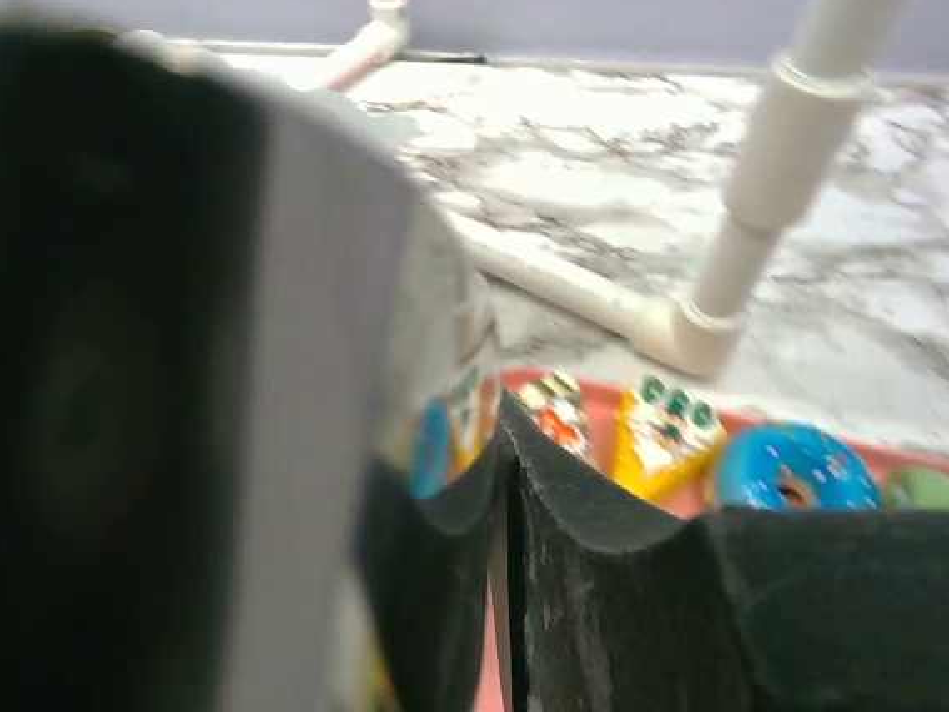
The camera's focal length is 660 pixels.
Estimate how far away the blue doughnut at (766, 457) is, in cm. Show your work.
Physical span ≈ 6.0 cm
Edge pixels: (718, 466), (864, 466)
Apparent span = 864 - 718 = 146 px
Distance from the camera = focal length · physical span / apparent span = 660 · 6.0 / 146 = 27.1 cm
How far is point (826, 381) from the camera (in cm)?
34.5
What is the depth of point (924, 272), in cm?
38.8
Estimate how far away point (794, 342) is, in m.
0.36
